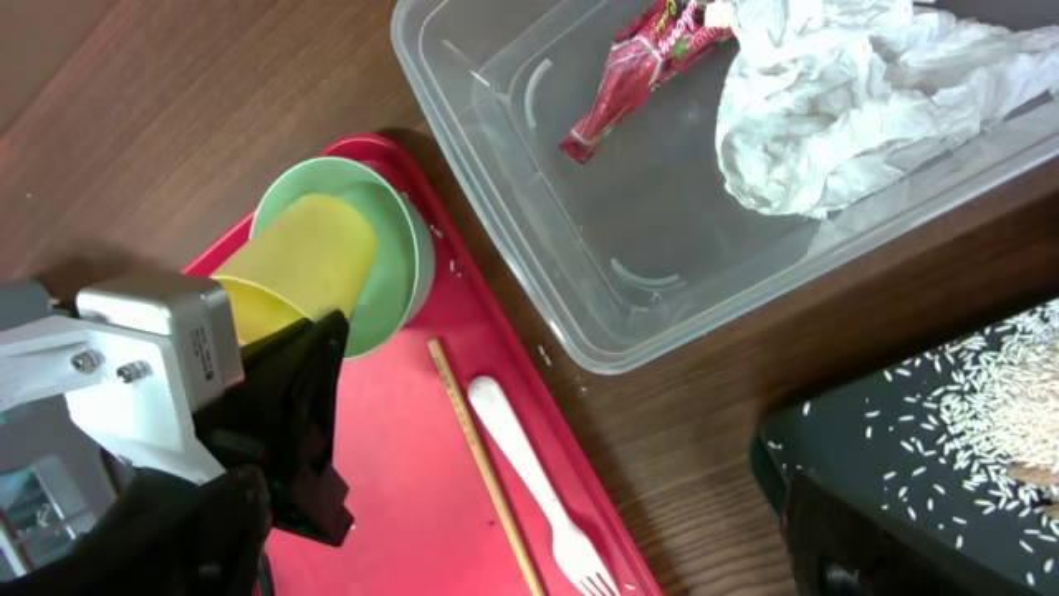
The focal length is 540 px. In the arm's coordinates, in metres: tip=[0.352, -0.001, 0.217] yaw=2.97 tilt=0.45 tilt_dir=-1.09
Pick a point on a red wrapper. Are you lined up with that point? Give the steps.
Red wrapper: pixel (637, 75)
Where the gripper would land: (614, 361)
Offset right in the image ≈ 0.000 m
Offset up in the image ≈ 0.136 m
Image right, in the arm's axes = (cos(yaw), sin(yaw)) = (cos(2.97), sin(2.97)) = (-0.985, 0.171)
Image up, in the arm's axes = (-sin(yaw), cos(yaw)) = (-0.171, -0.985)
Move = offset right * image right + offset up * image up = 0.000 * (-0.985, 0.171) + 0.136 * (-0.171, -0.985) = (-0.023, -0.134) m
New position = tip + move = (0.352, -0.001) + (-0.023, -0.134) = (0.329, -0.135) m
Distance to move = sqrt((-0.023)^2 + (-0.134)^2) = 0.136 m
Lined up (within 0.02 m)? 0.136 >= 0.02, so no
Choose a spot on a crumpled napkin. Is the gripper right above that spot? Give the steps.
Crumpled napkin: pixel (844, 91)
Where the gripper would land: (614, 361)
Offset right in the image ≈ 0.096 m
Offset up in the image ≈ 0.120 m
Image right, in the arm's axes = (cos(yaw), sin(yaw)) = (cos(2.97), sin(2.97)) = (-0.985, 0.171)
Image up, in the arm's axes = (-sin(yaw), cos(yaw)) = (-0.171, -0.985)
Move = offset right * image right + offset up * image up = 0.096 * (-0.985, 0.171) + 0.120 * (-0.171, -0.985) = (-0.115, -0.102) m
New position = tip + move = (0.352, -0.001) + (-0.115, -0.102) = (0.237, -0.103) m
Distance to move = sqrt((-0.115)^2 + (-0.102)^2) = 0.154 m
Lined up (within 0.02 m)? 0.154 >= 0.02, so no
